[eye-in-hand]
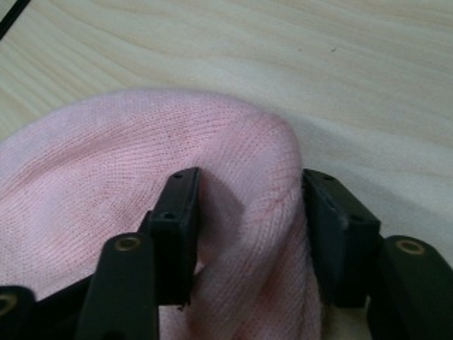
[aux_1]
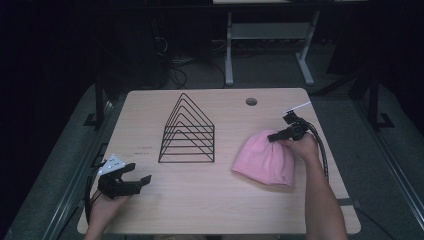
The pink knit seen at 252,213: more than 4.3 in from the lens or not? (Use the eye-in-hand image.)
No

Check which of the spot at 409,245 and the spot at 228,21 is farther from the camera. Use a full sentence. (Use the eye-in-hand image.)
Of the two, the spot at 409,245 and the spot at 228,21, the farther is the spot at 228,21.

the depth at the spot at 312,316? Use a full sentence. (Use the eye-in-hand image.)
In camera coordinates, the spot at 312,316 has a depth of 3.2 in.

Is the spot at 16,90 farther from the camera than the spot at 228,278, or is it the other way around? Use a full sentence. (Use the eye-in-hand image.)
Depth comparison of the spot at 16,90 and the spot at 228,278: the farther is the spot at 16,90.

